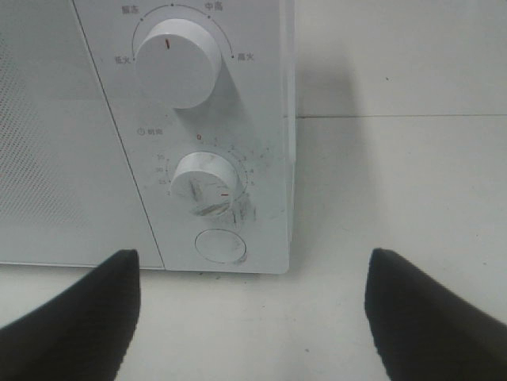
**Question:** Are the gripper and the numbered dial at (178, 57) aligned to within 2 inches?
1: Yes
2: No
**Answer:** 2

